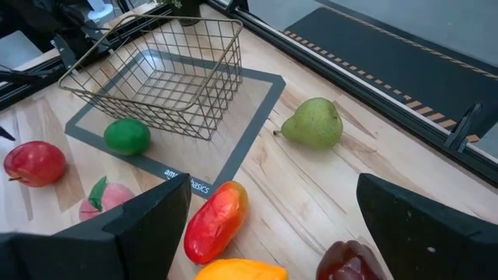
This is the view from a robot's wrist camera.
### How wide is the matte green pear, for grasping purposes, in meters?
0.076 m

